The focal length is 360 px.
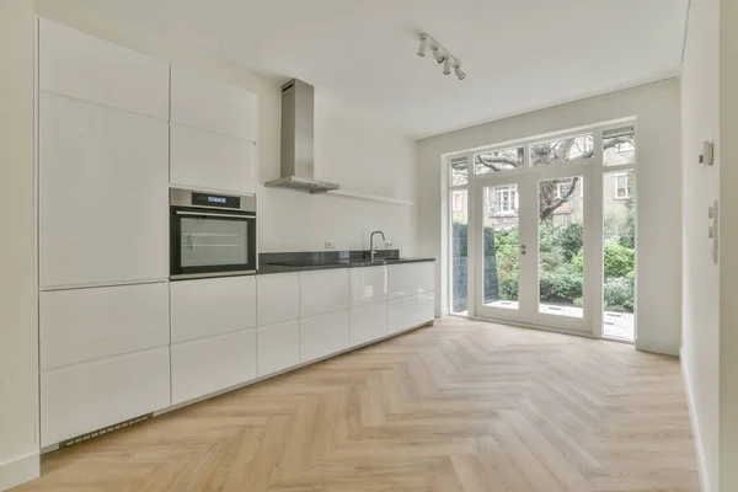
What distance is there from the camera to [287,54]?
10.2ft

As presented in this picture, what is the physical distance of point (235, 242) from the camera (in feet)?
8.87

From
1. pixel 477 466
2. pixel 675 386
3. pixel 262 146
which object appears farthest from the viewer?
pixel 262 146

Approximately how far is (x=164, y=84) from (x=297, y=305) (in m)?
1.88

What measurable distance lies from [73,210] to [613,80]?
15.0 feet

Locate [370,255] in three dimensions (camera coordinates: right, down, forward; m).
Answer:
(0.02, 0.12, 4.64)

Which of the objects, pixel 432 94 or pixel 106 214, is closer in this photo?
pixel 106 214

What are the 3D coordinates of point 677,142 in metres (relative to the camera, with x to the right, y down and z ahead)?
(3.01, -1.01, 3.49)

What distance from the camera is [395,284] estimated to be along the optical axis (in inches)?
165

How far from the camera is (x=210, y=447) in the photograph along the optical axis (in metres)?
2.01

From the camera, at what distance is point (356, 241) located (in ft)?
15.0

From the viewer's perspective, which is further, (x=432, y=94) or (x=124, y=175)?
(x=432, y=94)

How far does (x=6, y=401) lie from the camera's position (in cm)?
165

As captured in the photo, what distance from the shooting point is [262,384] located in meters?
2.89

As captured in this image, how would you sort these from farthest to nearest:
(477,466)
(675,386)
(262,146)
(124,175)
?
1. (262,146)
2. (675,386)
3. (124,175)
4. (477,466)

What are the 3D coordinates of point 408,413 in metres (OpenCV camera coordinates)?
(0.27, 1.11, 2.37)

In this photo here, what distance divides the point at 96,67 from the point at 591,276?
15.8ft

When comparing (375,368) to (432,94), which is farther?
(432,94)

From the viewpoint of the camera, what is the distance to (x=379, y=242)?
16.1 feet

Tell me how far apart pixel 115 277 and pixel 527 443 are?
2.54 meters

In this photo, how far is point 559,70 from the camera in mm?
3352

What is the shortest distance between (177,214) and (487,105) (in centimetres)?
352

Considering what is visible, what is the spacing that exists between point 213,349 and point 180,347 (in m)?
0.24
